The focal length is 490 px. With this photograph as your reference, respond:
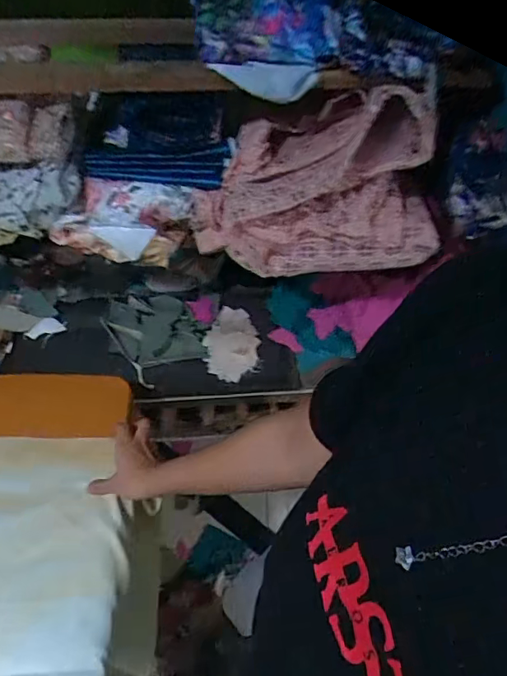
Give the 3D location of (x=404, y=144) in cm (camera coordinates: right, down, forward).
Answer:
(18.6, -23.8, 60.3)

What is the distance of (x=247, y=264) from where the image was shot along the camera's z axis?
68.0 cm

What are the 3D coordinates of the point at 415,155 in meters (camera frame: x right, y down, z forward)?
(0.204, -0.230, 0.618)

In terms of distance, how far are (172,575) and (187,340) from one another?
0.687m

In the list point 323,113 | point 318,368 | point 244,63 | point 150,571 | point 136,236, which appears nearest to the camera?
point 244,63

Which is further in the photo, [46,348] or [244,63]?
[46,348]

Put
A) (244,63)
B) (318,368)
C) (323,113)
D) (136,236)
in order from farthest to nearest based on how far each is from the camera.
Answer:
(318,368), (136,236), (323,113), (244,63)

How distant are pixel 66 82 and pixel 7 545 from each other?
54.0 cm

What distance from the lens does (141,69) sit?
0.536 metres

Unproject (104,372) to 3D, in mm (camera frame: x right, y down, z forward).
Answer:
(-269, 61, 882)

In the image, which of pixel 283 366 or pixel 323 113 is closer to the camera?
pixel 323 113

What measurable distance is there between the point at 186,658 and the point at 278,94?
1.190m

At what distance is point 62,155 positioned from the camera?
23.75 inches

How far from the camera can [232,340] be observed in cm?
91.0

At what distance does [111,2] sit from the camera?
55.1 centimetres

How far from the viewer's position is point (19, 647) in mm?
520

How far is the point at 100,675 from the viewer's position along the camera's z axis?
0.514m

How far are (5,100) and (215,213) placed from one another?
27.3 cm

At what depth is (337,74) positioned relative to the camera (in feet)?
1.795

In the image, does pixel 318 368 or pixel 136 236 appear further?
pixel 318 368

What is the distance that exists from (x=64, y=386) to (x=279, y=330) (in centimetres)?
38.9

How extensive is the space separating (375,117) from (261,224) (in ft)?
0.617

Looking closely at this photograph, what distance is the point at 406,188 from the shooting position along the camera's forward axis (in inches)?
26.09
